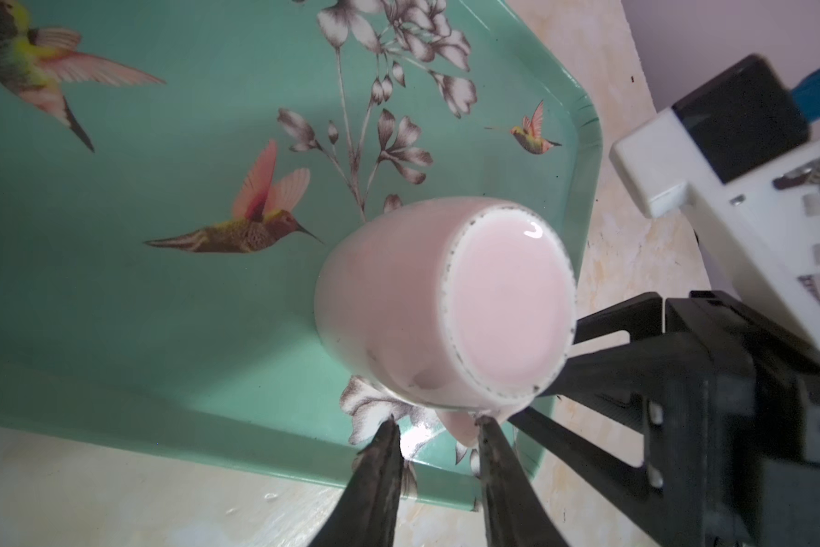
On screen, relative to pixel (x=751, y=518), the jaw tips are higher.
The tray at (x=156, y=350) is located 12.0cm from the end effector's fingertips.
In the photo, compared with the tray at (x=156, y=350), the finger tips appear lower.
